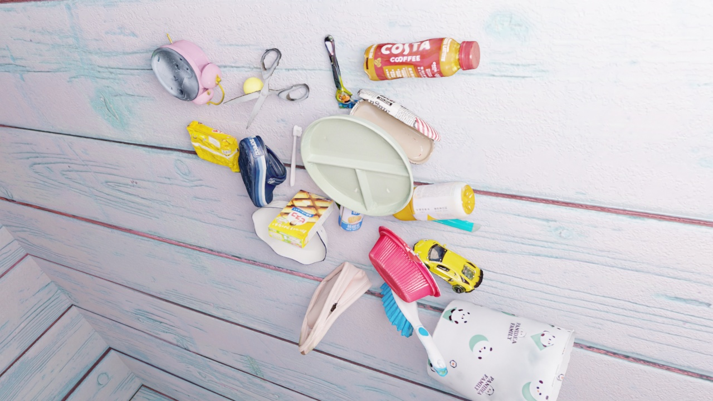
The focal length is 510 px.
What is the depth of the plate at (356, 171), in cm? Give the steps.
Edge pixels: (303, 165), (411, 166)
Physical size parallel to the image plane ≈ 19.6 cm
Size in the image = √((411 - 303)² + (166 - 165)²) = 108 px
Depth = focal length × physical size / size in the image = 510 × 19.6 / 108 = 92.6 cm
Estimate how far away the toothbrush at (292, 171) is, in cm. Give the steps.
Edge pixels: (297, 125), (294, 185)
Physical size parallel to the image plane ≈ 12.9 cm
Size in the image = √((297 - 294)² + (185 - 125)²) = 60 px
Depth = focal length × physical size / size in the image = 510 × 12.9 / 60 = 109.7 cm
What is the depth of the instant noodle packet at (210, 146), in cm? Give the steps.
Edge pixels: (187, 126), (239, 171)
Physical size parallel to the image plane ≈ 15.9 cm
Size in the image = √((239 - 187)² + (171 - 126)²) = 69 px
Depth = focal length × physical size / size in the image = 510 × 15.9 / 69 = 117.5 cm
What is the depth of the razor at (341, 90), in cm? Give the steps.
Edge pixels: (324, 38), (351, 108)
Physical size parallel to the image plane ≈ 13.2 cm
Size in the image = √((351 - 324)² + (108 - 38)²) = 75 px
Depth = focal length × physical size / size in the image = 510 × 13.2 / 75 = 89.8 cm
